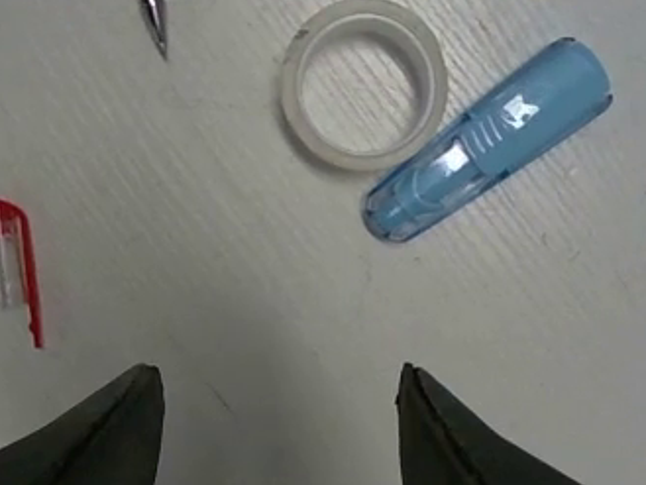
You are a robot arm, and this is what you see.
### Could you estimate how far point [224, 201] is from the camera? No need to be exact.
Maybe 10 inches.

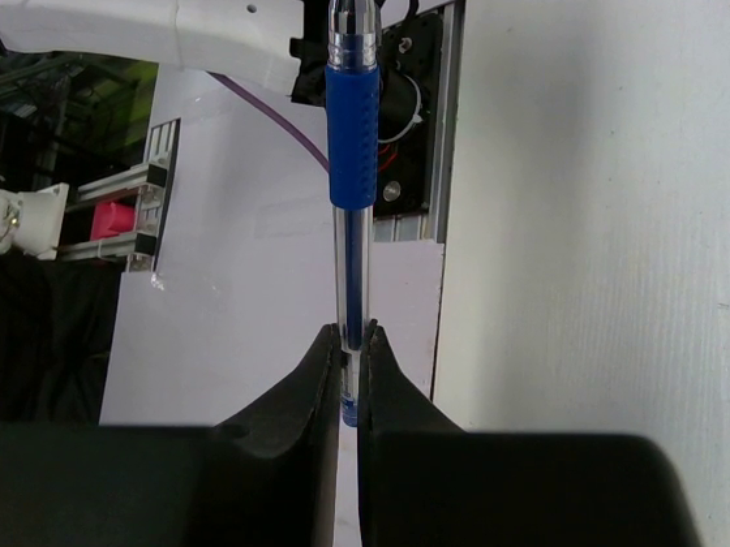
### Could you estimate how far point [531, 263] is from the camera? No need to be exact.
Maybe 15 inches.

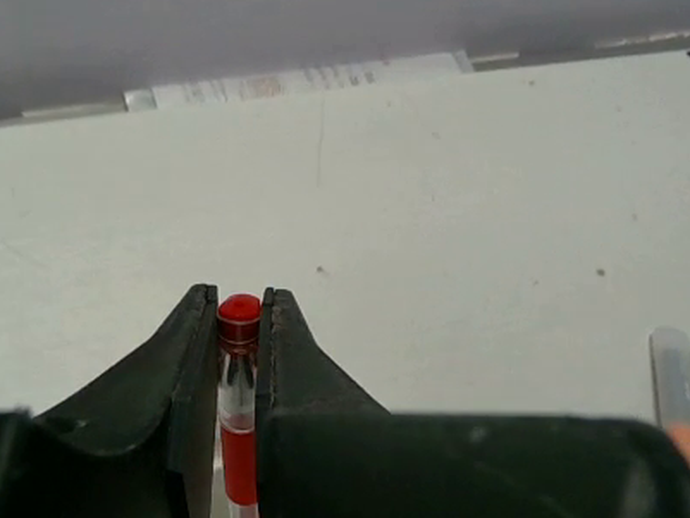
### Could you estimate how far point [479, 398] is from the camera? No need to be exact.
Maybe 17 inches.

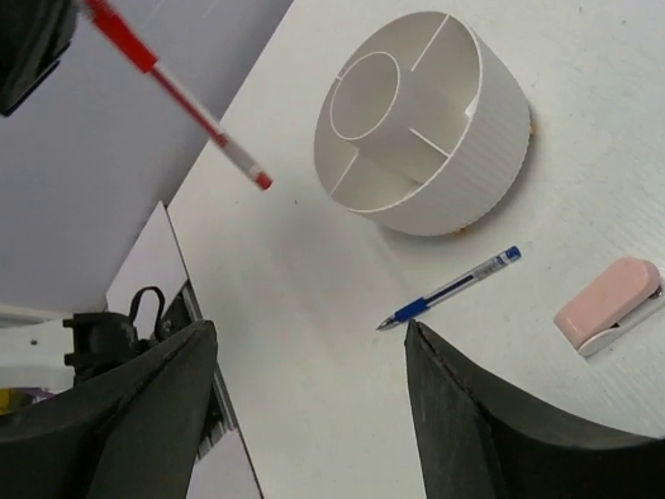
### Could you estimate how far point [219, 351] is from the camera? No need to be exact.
Maybe 23 inches.

